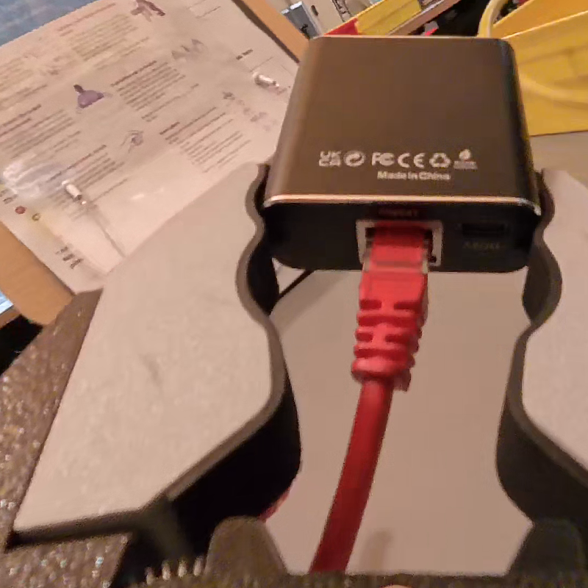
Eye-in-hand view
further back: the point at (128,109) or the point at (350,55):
point at (128,109)
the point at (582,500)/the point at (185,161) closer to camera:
point at (582,500)
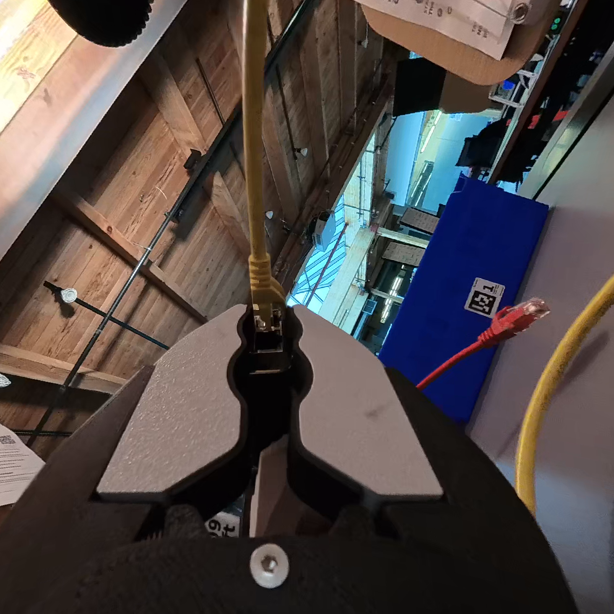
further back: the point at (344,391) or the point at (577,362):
point at (577,362)
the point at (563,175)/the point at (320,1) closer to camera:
point at (563,175)
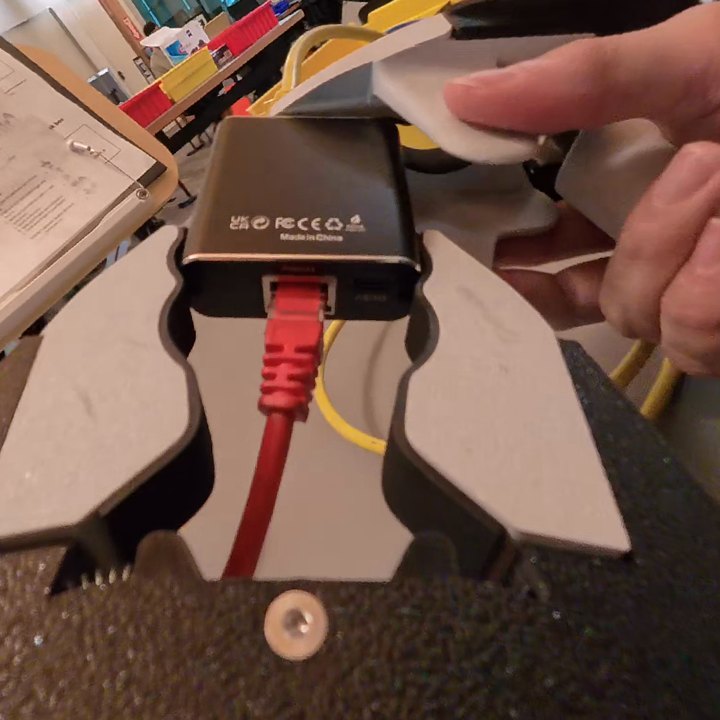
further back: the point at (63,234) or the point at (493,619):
point at (63,234)
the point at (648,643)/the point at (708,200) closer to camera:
point at (648,643)
